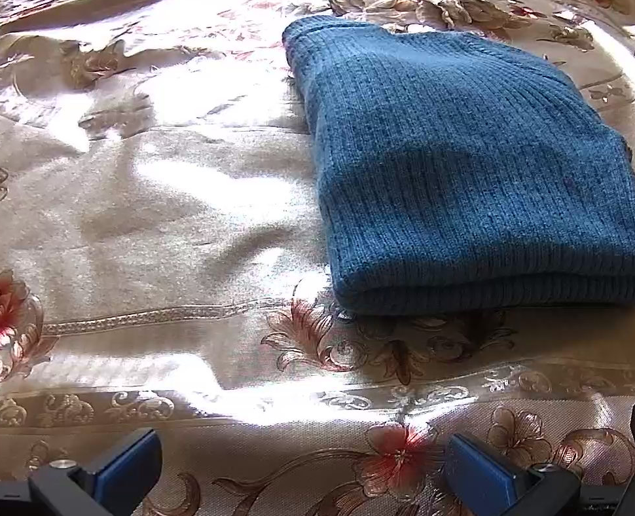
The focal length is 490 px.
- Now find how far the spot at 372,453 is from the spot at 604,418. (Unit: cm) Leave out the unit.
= 9.4
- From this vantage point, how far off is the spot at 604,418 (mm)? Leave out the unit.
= 158
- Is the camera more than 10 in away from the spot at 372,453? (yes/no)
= no
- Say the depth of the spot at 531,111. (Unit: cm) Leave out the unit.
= 24.3
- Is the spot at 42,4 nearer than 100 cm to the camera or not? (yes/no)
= yes
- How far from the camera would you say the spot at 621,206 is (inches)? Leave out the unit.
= 7.7
